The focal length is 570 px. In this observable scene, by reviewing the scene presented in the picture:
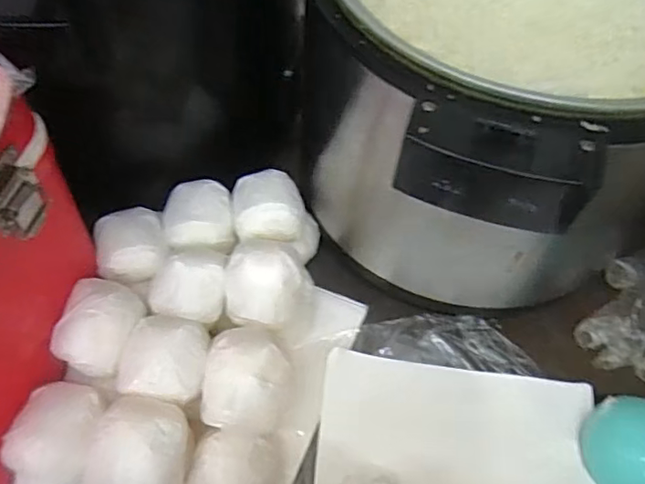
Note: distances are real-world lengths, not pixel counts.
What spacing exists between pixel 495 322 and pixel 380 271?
13.1 centimetres

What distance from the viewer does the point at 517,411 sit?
55.7 cm

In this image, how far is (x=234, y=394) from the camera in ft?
1.52

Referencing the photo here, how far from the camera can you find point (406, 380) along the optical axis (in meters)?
0.57

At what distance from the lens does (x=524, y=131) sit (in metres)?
0.37

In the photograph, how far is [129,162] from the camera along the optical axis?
587mm

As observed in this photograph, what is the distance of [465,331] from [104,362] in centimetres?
36.2

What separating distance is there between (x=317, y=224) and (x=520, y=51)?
0.27m

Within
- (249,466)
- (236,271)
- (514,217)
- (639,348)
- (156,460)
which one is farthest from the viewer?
(639,348)

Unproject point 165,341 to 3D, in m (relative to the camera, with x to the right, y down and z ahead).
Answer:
(-0.133, 0.084, 0.472)

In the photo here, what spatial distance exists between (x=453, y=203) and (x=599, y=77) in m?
0.24

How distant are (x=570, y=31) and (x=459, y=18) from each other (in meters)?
0.10

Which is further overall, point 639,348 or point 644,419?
point 639,348

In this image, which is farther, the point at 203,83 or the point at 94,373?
the point at 203,83

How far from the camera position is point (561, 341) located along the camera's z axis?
616 mm

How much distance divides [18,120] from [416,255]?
15.10 inches

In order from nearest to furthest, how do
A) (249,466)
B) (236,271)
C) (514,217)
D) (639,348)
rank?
1. (514,217)
2. (249,466)
3. (236,271)
4. (639,348)

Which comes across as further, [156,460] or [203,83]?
[203,83]

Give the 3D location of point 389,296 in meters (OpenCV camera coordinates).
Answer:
(0.074, 0.061, 0.640)

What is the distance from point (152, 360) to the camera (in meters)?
0.46

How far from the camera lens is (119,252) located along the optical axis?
0.54 m

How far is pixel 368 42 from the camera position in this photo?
40.9 cm

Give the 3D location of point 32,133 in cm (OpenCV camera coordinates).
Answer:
(-20.9, -7.8, 39.4)
